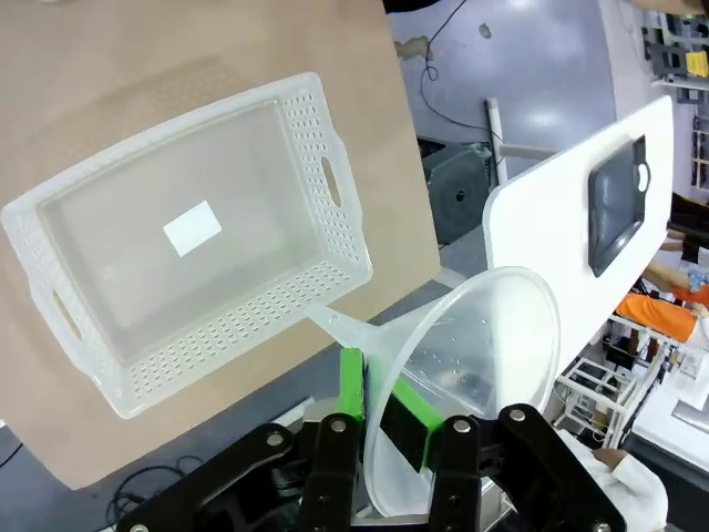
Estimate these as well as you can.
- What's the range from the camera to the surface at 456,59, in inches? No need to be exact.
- 62 in
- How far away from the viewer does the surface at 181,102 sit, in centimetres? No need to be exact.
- 33 cm
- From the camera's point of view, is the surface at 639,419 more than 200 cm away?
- Yes
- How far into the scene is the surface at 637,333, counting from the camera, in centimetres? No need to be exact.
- 328 cm
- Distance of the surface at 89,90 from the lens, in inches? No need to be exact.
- 11 in
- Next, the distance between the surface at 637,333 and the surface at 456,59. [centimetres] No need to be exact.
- 327 cm
